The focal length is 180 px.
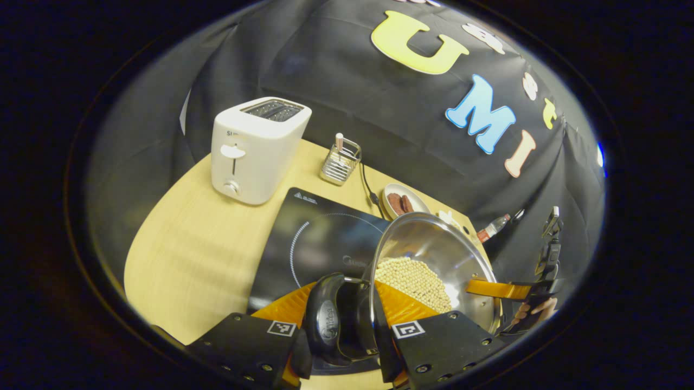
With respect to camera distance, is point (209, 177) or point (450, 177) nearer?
point (209, 177)

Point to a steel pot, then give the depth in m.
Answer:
[434, 254], 0.242 m

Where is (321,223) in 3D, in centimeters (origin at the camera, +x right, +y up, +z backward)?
(-4.0, -4.6, -27.7)

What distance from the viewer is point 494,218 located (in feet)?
2.70

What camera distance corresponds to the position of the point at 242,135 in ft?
0.61

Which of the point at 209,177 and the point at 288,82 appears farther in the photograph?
the point at 288,82

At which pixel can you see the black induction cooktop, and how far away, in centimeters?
[320, 238], 25.4 centimeters

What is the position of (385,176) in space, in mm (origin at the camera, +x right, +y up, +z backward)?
(151, 99, -653)

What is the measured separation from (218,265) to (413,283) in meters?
0.28

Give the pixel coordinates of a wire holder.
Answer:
(340, 162)

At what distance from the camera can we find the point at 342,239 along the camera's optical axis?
0.27m

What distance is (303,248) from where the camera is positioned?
0.747 feet

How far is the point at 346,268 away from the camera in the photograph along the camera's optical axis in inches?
9.20

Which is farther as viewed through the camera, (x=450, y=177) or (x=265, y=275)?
(x=450, y=177)

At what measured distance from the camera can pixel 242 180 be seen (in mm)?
241

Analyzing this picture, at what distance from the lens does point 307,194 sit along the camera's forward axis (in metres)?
0.31

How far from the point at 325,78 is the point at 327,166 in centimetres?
33.0

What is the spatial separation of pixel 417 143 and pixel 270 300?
682 millimetres

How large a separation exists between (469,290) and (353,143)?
48.3 centimetres

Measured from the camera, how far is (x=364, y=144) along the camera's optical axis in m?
0.60

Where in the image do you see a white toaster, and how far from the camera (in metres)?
(255, 151), 0.209 metres
